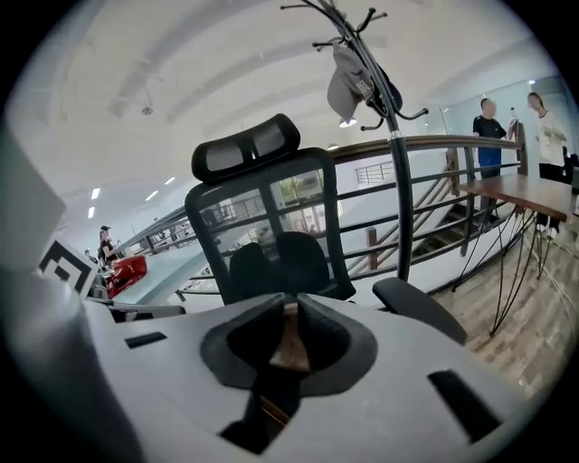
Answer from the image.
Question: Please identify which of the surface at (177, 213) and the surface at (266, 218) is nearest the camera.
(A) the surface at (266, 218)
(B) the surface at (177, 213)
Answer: (A) the surface at (266, 218)

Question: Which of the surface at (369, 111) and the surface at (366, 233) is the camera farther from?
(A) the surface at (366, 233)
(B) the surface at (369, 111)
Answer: (B) the surface at (369, 111)

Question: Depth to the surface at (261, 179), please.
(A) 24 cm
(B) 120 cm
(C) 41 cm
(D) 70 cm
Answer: (C) 41 cm

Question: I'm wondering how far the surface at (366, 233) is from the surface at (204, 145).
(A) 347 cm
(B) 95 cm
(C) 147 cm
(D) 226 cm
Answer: (D) 226 cm

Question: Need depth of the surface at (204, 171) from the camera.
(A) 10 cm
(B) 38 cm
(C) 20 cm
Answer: (B) 38 cm

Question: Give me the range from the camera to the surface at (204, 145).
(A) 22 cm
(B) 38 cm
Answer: (B) 38 cm

